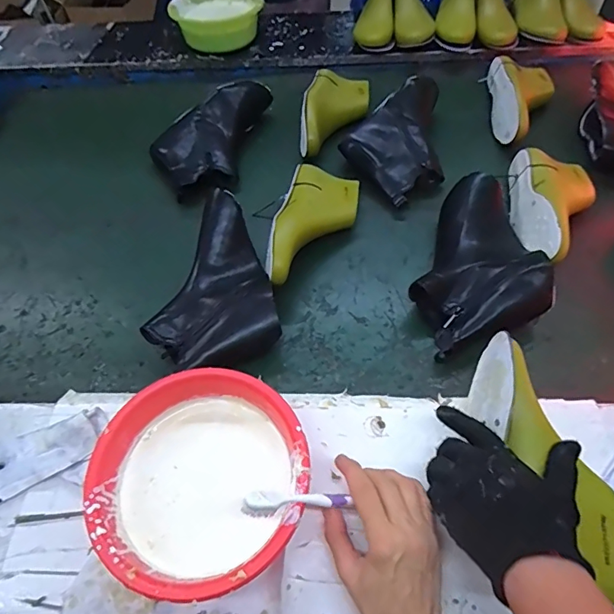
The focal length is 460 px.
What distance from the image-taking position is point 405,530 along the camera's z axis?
38.2 cm

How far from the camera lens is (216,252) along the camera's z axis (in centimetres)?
62.9

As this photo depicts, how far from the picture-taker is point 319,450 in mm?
483

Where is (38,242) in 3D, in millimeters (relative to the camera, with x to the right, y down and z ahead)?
(-418, -100, 719)

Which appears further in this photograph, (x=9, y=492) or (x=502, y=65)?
(x=502, y=65)

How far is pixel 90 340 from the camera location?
621 millimetres

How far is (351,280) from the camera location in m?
0.649

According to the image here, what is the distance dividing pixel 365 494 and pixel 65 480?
30.7 centimetres

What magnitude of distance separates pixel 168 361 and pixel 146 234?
9.37 inches

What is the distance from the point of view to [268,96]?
88.2 cm

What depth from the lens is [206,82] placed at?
3.179 ft

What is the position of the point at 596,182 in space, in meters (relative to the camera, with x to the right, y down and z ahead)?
(0.466, -0.201, 0.743)

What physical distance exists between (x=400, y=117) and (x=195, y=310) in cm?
45.5

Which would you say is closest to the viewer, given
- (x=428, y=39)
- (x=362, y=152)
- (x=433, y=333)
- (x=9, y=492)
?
(x=9, y=492)

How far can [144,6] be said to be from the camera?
7.073 ft

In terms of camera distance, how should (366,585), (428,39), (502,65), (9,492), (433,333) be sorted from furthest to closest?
(428,39) > (502,65) > (433,333) > (9,492) > (366,585)

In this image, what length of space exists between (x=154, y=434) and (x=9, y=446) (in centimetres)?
16.6

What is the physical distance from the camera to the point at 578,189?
680 millimetres

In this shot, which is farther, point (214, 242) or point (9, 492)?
point (214, 242)

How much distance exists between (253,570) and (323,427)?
16.4cm

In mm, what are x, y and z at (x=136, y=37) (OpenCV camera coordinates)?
(-397, -626, 1073)

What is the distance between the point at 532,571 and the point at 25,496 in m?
0.464
